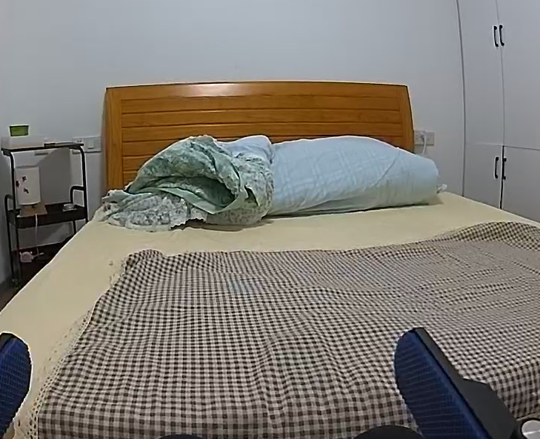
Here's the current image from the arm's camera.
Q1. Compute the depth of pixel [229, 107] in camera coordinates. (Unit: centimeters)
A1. Approx. 229.2 cm.

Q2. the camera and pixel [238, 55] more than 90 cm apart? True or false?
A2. True.

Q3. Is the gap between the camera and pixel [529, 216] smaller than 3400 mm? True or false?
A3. True.

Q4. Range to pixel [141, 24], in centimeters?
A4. Approx. 216.9 cm.

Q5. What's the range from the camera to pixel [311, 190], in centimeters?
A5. Approx. 177.2 cm.

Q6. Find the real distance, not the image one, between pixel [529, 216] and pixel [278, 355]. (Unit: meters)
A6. Approx. 1.979 m.

